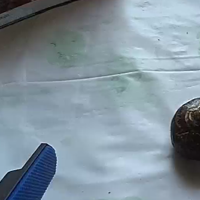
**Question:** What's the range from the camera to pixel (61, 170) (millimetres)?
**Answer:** The depth is 151 millimetres.

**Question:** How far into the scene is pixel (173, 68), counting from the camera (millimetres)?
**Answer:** About 189 millimetres.

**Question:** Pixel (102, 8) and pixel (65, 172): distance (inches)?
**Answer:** ~8.2 inches

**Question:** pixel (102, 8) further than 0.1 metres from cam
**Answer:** Yes

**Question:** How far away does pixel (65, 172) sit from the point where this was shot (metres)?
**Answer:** Around 0.149 metres.

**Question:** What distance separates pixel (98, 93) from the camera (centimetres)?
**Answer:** The camera is 18.9 centimetres from pixel (98, 93).

